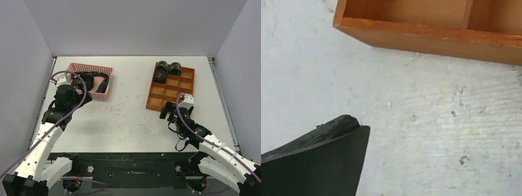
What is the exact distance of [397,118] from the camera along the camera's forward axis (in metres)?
0.294

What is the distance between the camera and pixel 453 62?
28.1cm

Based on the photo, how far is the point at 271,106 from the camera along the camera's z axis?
347mm

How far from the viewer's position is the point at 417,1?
11.71 inches

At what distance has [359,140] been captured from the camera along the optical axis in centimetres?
15.2

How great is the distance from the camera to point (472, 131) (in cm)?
26.7

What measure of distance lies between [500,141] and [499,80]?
4.0cm

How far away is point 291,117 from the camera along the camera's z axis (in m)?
0.335

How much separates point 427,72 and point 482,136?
60 mm

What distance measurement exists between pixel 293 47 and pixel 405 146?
12.6 cm

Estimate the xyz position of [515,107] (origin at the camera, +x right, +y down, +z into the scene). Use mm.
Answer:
(79, 7, 256)

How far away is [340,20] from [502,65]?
0.108m

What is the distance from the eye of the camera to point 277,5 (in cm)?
36.2

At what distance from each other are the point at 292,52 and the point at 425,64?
114mm

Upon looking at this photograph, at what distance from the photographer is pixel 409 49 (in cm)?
28.8

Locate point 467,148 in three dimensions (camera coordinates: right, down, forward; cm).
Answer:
(5.0, 3.3, 26.7)

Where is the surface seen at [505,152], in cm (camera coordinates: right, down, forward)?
(7.2, 3.5, 25.4)
